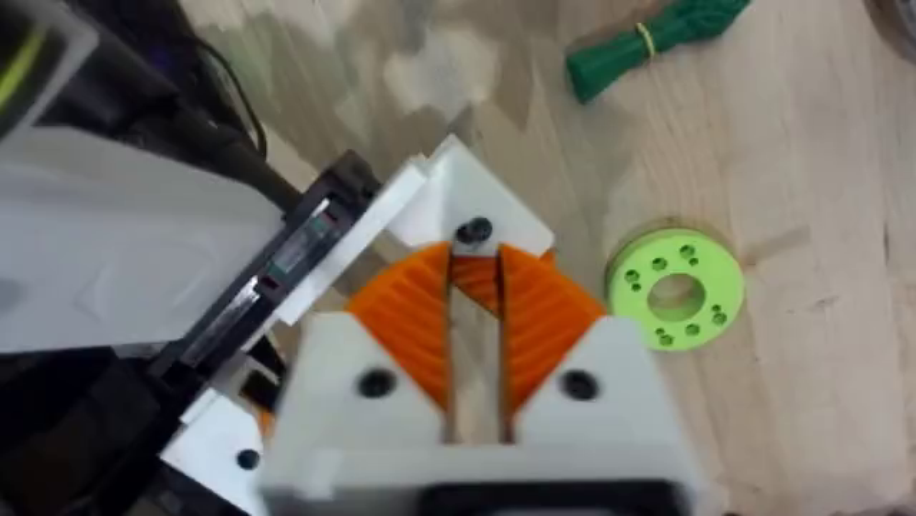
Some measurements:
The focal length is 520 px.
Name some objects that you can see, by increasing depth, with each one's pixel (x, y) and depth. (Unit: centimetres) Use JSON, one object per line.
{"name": "green plastic bundle", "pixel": [591, 70], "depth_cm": 30.6}
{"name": "lime green round disc", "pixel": [684, 288], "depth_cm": 37.3}

